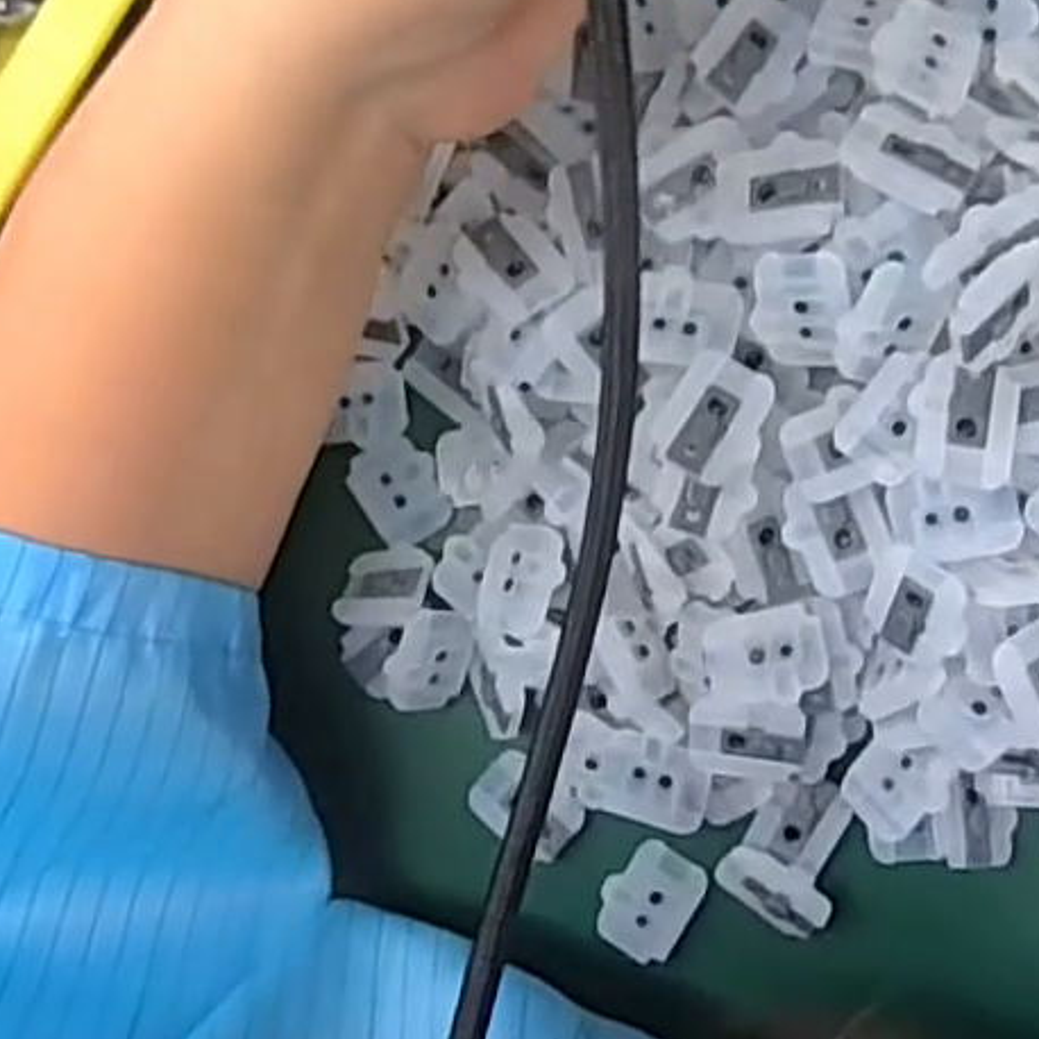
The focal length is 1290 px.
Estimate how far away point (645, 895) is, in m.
0.252
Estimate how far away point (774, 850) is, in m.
0.243
